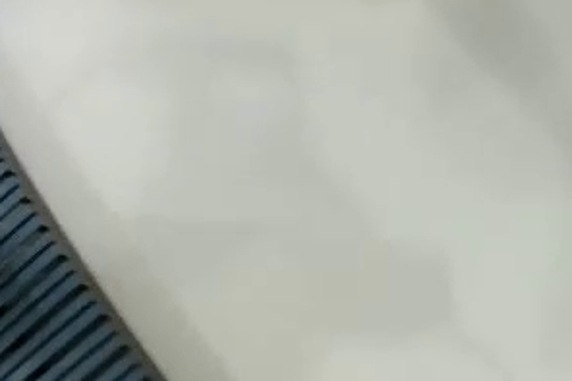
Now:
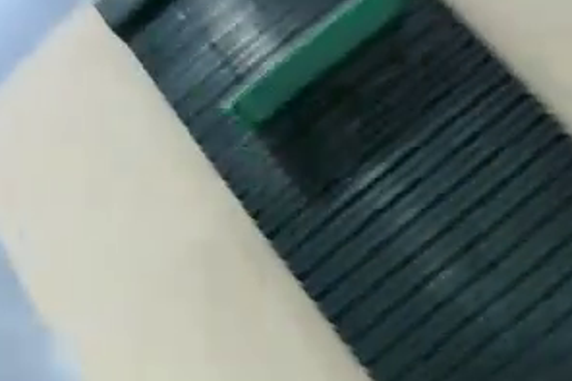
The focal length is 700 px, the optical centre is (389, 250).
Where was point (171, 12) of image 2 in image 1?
out of view
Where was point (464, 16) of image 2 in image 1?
[68, 203]
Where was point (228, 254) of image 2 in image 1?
out of view
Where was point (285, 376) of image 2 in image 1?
out of view
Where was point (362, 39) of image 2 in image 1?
out of view
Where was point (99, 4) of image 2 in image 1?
out of view
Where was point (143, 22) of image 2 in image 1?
out of view
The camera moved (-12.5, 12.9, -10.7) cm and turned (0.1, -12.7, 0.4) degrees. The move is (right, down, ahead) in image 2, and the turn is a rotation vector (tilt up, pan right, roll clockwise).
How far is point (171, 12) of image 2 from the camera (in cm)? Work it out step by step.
Match in image 1: out of view, so can't triangulate
Estimated depth ≈ 43.6 cm
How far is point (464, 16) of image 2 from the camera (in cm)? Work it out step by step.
Match in image 1: (68, 203)
Lens distortion: too large to triangulate
Estimated depth ≈ 42.8 cm
